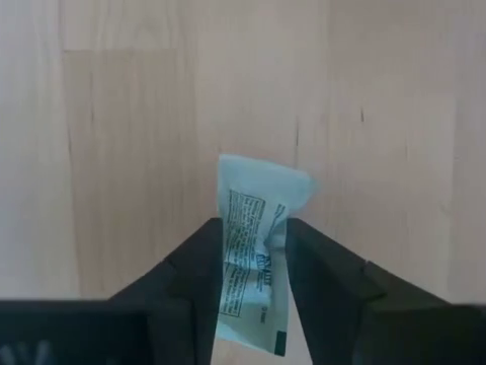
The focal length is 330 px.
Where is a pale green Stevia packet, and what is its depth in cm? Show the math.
Pixel: (264, 189)
Edges: (236, 341), (269, 162)
Size in pixels = √((269 - 236)² + (341 - 162)²) = 182 px
Actual size ≈ 6.4 cm
Distance from the camera = focal length · actual size / size in pixels = 330 · 6.4 / 182 = 11.6 cm
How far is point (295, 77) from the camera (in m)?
0.116
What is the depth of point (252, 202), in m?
0.117
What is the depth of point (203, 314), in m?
0.065
